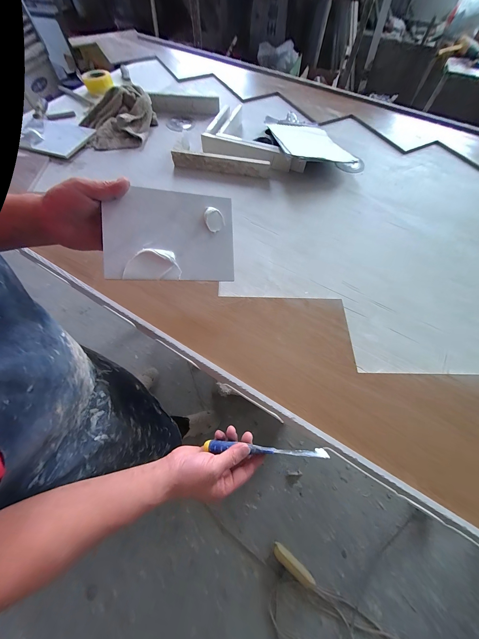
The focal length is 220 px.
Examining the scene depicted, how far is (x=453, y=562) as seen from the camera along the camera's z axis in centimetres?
97.9

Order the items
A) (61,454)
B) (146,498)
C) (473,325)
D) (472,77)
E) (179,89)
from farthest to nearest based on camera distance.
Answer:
1. (472,77)
2. (179,89)
3. (473,325)
4. (61,454)
5. (146,498)

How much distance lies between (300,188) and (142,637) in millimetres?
1959

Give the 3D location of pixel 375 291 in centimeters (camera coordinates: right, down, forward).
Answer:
(32.5, -6.7, 52.5)

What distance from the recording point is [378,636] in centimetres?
89.0

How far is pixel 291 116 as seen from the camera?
83.2 cm

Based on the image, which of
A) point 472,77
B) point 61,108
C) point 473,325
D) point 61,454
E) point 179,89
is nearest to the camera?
point 61,454

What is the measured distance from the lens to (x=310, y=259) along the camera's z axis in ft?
1.867

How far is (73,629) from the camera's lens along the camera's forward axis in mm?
987

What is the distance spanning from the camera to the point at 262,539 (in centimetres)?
101.3

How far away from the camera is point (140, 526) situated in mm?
1004

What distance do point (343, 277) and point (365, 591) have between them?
1.354 meters

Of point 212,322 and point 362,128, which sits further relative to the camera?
point 362,128

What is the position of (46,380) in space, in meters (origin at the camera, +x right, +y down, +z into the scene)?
(-0.250, 0.079, 0.284)

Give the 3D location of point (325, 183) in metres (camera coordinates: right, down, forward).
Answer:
(0.272, -0.431, 0.697)

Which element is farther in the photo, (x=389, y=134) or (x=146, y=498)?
(x=389, y=134)

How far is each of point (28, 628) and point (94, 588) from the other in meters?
0.383

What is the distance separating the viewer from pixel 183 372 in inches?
52.06

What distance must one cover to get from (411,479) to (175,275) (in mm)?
493

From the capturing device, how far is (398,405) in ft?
1.336

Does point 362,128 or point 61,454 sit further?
point 362,128

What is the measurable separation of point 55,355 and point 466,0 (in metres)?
2.543

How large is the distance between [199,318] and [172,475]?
27.6 cm
